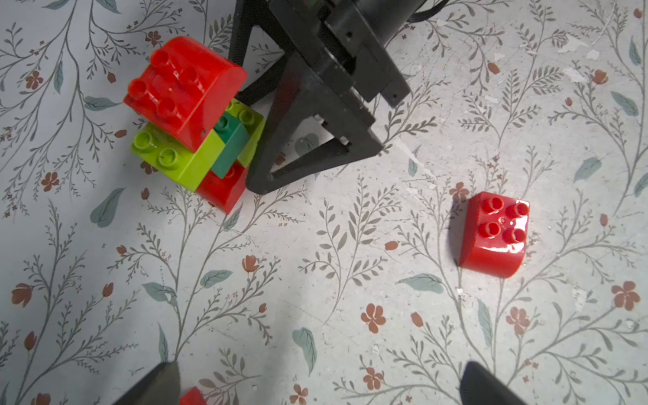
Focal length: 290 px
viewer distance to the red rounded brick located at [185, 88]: 13 cm
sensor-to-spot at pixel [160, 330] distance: 20 cm
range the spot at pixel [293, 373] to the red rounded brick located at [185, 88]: 17 cm
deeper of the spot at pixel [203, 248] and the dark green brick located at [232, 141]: the spot at pixel [203, 248]
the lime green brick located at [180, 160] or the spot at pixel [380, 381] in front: the lime green brick located at [180, 160]
